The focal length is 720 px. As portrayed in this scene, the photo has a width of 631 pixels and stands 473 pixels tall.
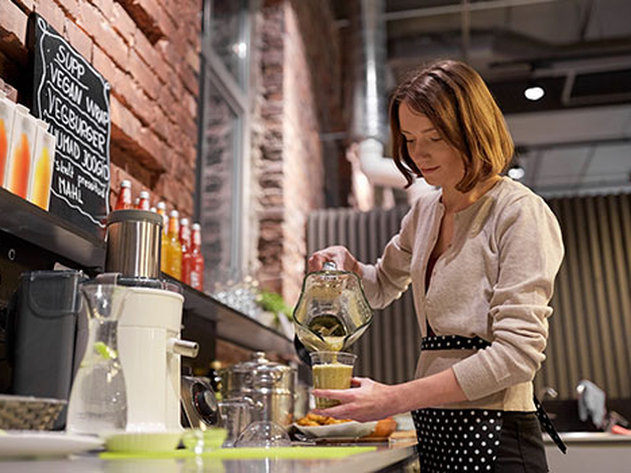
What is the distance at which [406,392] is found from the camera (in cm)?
137

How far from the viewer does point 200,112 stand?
393 cm

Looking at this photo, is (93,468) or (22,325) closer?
(93,468)

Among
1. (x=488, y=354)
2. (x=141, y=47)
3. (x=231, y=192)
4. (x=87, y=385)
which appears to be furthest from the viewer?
(x=231, y=192)

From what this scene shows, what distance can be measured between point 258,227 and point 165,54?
1.97m

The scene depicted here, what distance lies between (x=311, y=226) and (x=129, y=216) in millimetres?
3714

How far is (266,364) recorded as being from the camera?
6.98ft

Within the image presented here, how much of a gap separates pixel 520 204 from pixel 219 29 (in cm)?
330

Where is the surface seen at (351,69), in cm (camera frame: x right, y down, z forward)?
(29, -132, 570)

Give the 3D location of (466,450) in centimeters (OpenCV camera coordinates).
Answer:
(31, 44, 150)

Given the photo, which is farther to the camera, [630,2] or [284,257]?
[630,2]

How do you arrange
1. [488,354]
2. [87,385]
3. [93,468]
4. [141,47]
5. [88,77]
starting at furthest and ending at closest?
[141,47] > [88,77] > [488,354] > [87,385] > [93,468]

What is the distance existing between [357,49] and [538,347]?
4574 mm

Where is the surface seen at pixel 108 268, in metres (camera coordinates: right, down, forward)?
(-0.48, 0.07, 1.65)

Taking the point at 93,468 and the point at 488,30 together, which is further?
the point at 488,30

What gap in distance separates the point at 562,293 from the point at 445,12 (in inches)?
103

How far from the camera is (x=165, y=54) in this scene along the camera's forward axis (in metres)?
2.75

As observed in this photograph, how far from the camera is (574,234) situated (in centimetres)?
518

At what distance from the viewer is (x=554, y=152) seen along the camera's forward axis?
27.9ft

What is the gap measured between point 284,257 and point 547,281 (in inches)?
127

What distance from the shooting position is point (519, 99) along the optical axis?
6703mm

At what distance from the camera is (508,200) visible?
1547mm

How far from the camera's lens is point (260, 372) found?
83.2 inches
